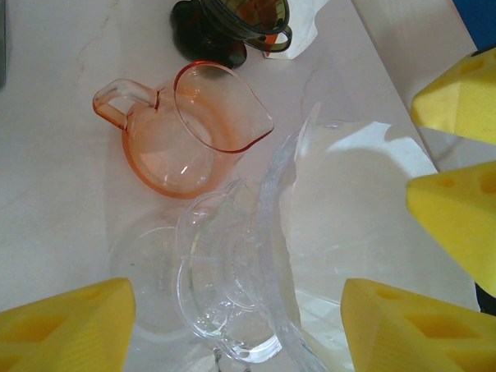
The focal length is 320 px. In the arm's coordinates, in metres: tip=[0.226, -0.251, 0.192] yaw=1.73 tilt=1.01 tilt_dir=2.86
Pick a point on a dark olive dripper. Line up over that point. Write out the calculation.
Dark olive dripper: at (203, 22)
Spot straight below the gripper: (99, 309)
Offset right in the picture ~ 0.048 m
Offset up in the picture ~ 0.267 m
Picture right, in the arm's axes = (cos(yaw), sin(yaw)) = (cos(1.73), sin(1.73)) = (-0.159, 0.987)
Picture up, in the arm's axes = (-sin(yaw), cos(yaw)) = (-0.987, -0.159)
Move = offset right * picture right + offset up * picture up = 0.048 * (-0.159, 0.987) + 0.267 * (-0.987, -0.159) = (-0.271, 0.005) m
Target = tip + move = (0.226, -0.251) + (-0.271, 0.005) = (-0.045, -0.246) m
Length of the move = sqrt((-0.271)**2 + 0.005**2) = 0.271 m
Lined up to begin with (within 0.02 m)? 0.271 >= 0.02, so no
